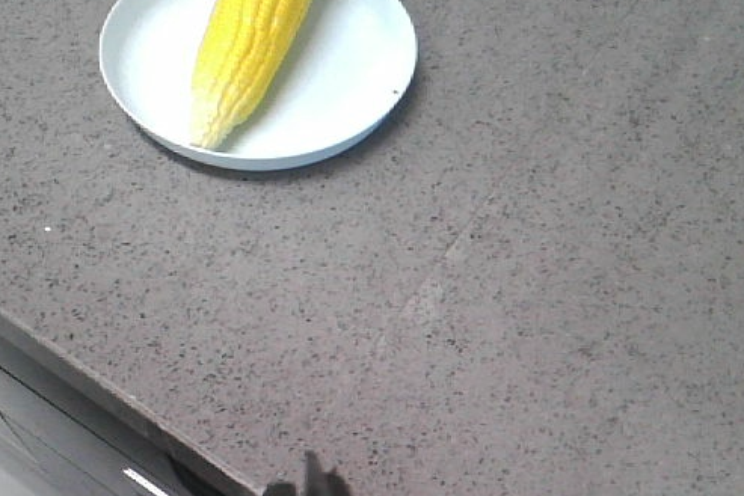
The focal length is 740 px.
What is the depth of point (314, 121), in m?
0.427
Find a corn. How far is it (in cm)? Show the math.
Position in the image: (240, 48)
Edge pixels: (199, 47), (275, 75)
Apparent span = sqrt((275 - 199)^2 + (75 - 47)^2) = 81 px
True span ≈ 4.4 cm
Distance = focal length * true span / apparent span = 740 * 4.4 / 81 = 40.2 cm
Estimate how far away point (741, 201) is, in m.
0.408
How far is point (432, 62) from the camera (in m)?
0.459
